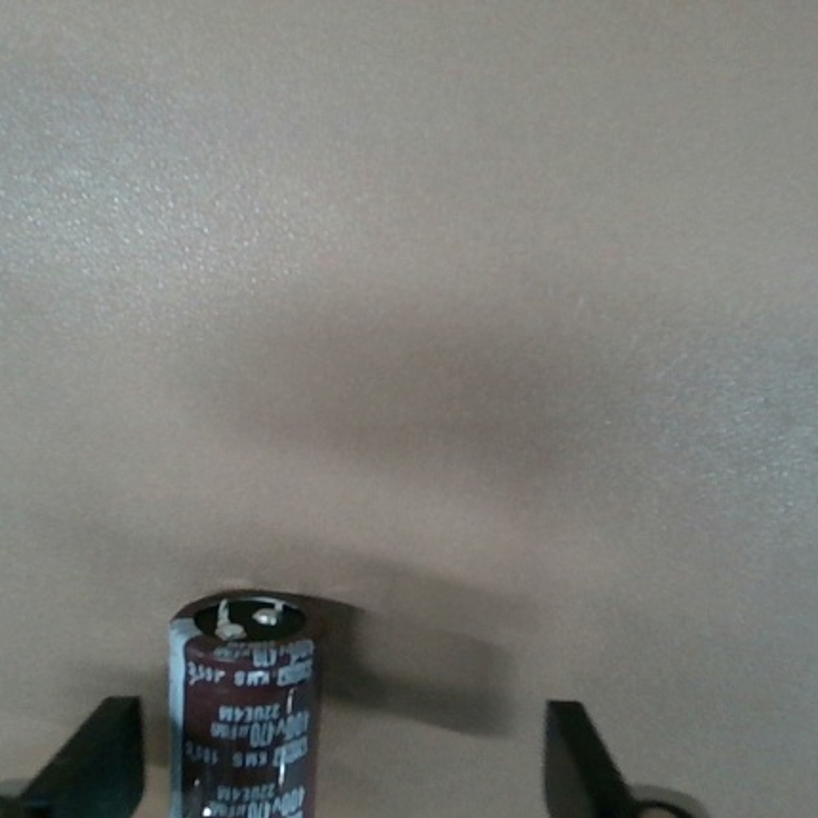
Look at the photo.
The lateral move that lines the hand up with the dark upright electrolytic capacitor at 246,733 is 0.015m left.
